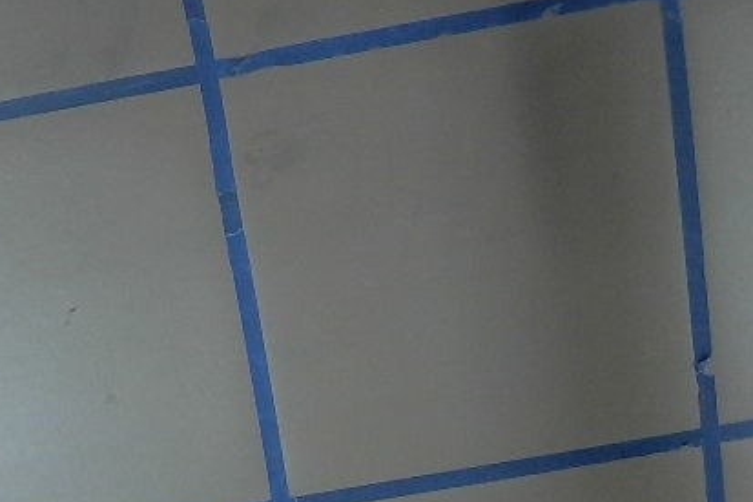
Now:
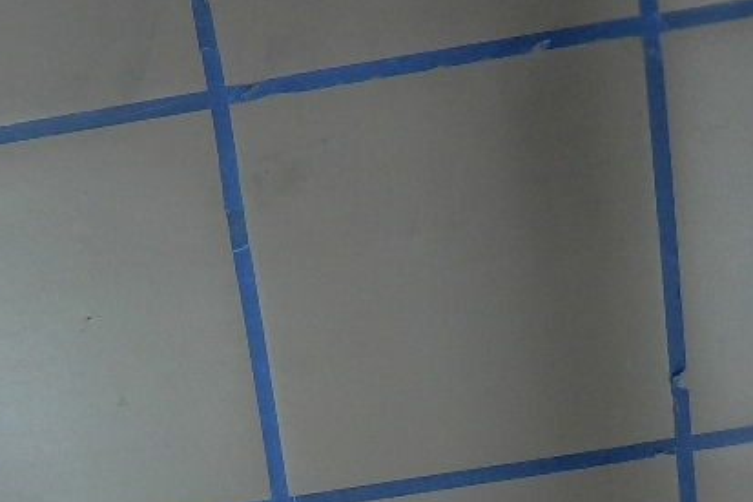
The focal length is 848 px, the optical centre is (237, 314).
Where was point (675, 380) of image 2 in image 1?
[700, 367]
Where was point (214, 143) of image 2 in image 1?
[203, 120]
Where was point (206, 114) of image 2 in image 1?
[195, 89]
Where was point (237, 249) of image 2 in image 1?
[230, 234]
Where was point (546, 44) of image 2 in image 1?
[556, 9]
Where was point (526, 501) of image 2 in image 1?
[542, 498]
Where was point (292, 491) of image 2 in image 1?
[293, 492]
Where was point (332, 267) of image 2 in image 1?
[332, 252]
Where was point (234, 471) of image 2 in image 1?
[230, 471]
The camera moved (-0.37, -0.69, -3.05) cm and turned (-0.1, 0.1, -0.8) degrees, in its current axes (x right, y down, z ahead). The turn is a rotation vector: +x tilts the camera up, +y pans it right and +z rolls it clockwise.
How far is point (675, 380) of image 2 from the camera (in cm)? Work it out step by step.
Match in image 1: (700, 367)
Lens distortion: small
With the camera's turn undone = (700, 367) rotated by (0.1, -0.1, 0.8) degrees = (697, 372)
Shift in x = 697 − 675 = 22 px
Pixels from centre = 697 − 237 = 460 px
Depth = (focal length × move right − pixels from centre × move ahead) / shift = (848 × (-0.37) − 460 × (-3.05)) / 22 = (-313.76 − (-1403)) / 22 = 1089.24 / 22 = 49.5 cm
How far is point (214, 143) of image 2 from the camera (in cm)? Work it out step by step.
Match in image 1: (203, 120)
Lens distortion: small
With the camera's turn undone = (203, 120) rotated by (0.1, -0.1, 0.8) degrees = (204, 118)
Shift in y = 118 − 143 = -25 px
Pixels from centre = 118 − 314 = -196 px
Depth = (focal length × move down − pixels from centre × move ahead) / shift = (848 × (-0.69) − (-196) × (-3.05)) / (-25) = (-585.12 − 597.8) / (-25) = -1182.92 / (-25) = 47.3 cm
